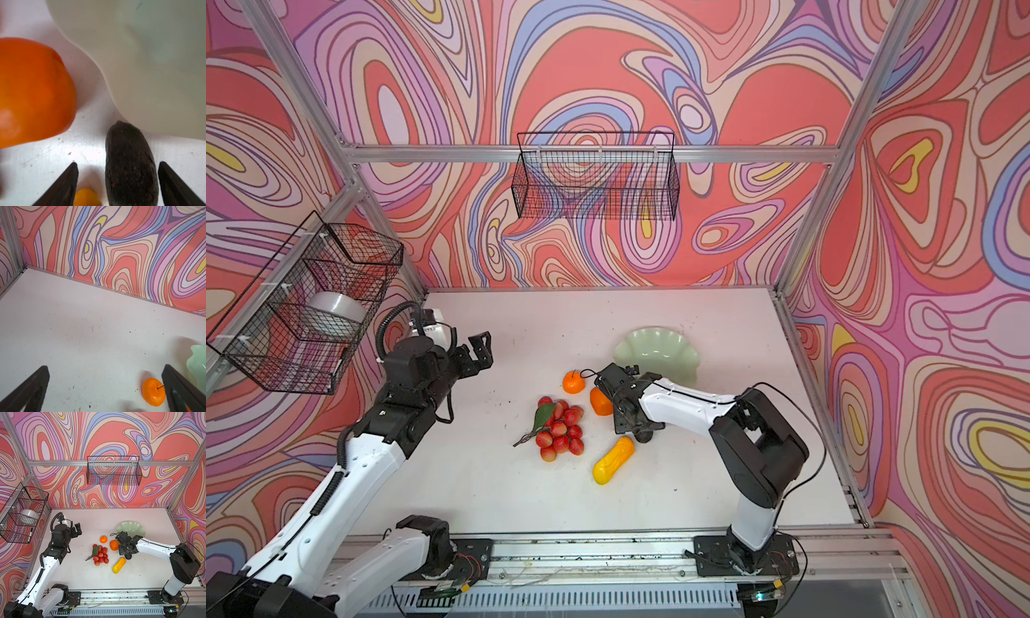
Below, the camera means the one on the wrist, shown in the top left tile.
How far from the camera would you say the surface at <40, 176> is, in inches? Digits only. 5.8
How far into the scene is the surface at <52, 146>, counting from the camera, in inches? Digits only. 5.6
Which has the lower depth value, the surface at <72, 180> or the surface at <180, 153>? surface at <72, 180>
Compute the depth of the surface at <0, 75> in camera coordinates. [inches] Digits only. 2.7
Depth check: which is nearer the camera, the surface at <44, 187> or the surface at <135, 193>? surface at <135, 193>
